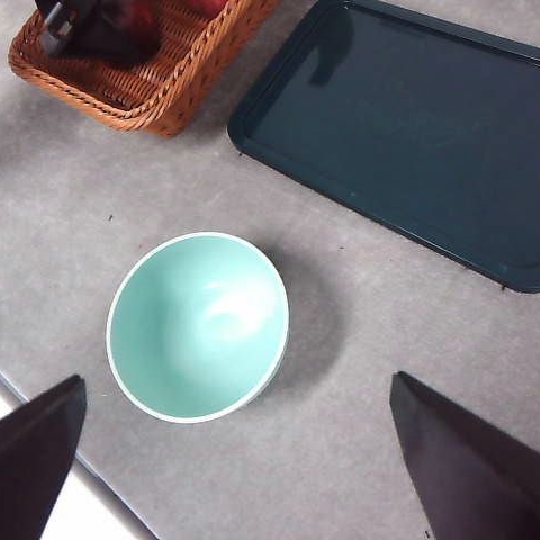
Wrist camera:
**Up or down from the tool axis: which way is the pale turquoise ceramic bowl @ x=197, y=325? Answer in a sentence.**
To aim directly at the pale turquoise ceramic bowl @ x=197, y=325, the end effector must shift, in its own frame, down.

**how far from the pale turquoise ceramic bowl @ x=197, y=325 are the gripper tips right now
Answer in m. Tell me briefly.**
About 0.245 meters from the pale turquoise ceramic bowl @ x=197, y=325.

